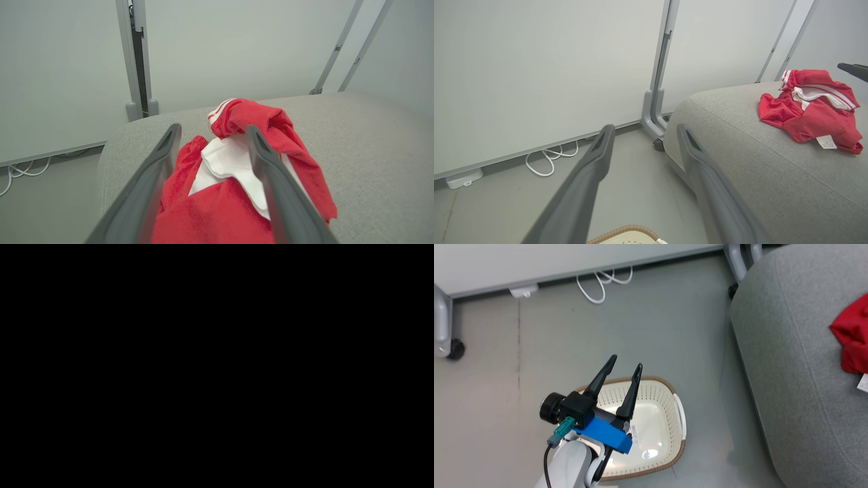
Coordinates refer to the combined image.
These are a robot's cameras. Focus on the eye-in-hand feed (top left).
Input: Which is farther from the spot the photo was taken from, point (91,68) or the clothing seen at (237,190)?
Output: Point (91,68).
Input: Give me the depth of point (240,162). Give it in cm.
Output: 18.0 centimeters.
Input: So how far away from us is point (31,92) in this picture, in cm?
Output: 46.2 centimeters.
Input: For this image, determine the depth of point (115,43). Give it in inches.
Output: 19.7 inches.
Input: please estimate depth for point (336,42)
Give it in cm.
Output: 90.8 centimeters.
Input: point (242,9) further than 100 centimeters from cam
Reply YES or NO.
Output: NO.
